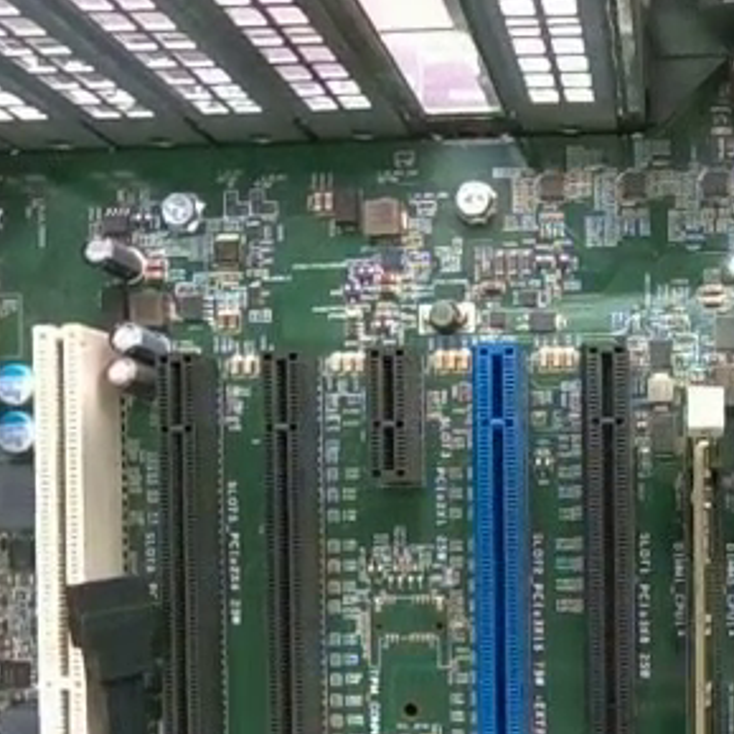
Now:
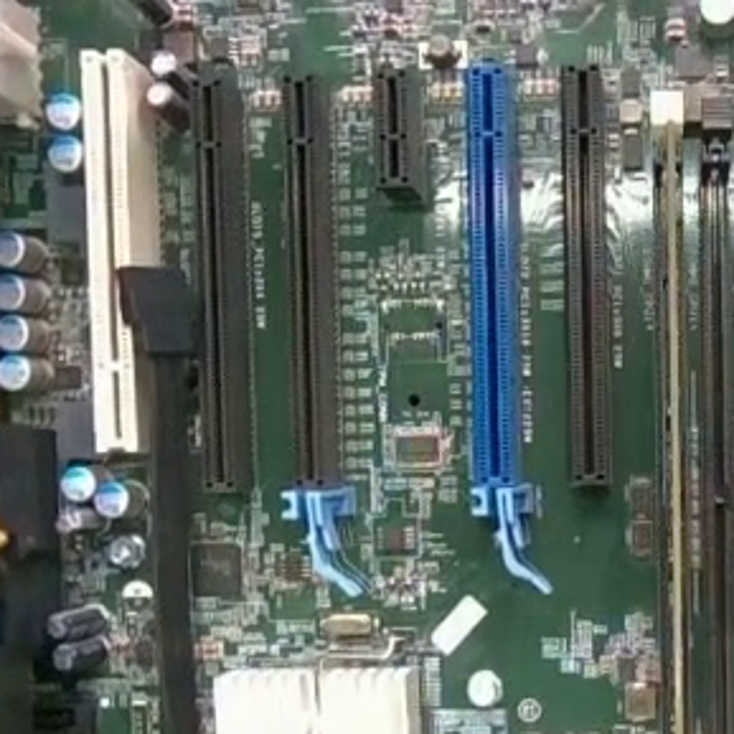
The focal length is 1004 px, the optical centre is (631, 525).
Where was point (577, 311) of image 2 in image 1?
[599, 618]
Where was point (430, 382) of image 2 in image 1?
[429, 690]
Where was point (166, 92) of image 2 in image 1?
[130, 369]
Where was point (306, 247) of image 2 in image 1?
[286, 545]
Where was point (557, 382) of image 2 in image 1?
[575, 693]
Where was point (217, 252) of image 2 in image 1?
[185, 548]
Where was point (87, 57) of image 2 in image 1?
[40, 332]
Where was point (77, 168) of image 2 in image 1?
[27, 451]
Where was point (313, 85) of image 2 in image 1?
[297, 362]
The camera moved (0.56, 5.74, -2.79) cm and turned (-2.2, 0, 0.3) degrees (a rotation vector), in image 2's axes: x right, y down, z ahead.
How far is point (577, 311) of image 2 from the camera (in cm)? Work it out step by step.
Same point in image 1: (599, 618)
Lens distortion: small
With the camera's turn undone = (599, 618) rotated by (2.2, 0, -0.3) degrees = (599, 579)
Disparity in y = 579 - 311 = 268 px
Pixels from centre = 579 - 525 = 54 px
Depth = (focal length · move down - pixels from centre · move ahead) / disparity = (1004 · 5.74 - 54 · (-2.79)) / 268 = (5762.96 - (-150.66)) / 268 = 5913.62 / 268 = 22.1 cm
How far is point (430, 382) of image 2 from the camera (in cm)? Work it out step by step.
Same point in image 1: (429, 690)
Lens distortion: small
With the camera's turn undone = (429, 690) rotated by (2.2, 0, -0.3) degrees = (431, 652)
Disparity in y = 652 - 382 = 270 px
Pixels from centre = 652 - 525 = 127 px
Depth = (focal length · move down - pixels from centre · move ahead) / disparity = (1004 · 5.74 - 127 · (-2.79)) / 270 = (5762.96 - (-354.33)) / 270 = 6117.29 / 270 = 22.7 cm
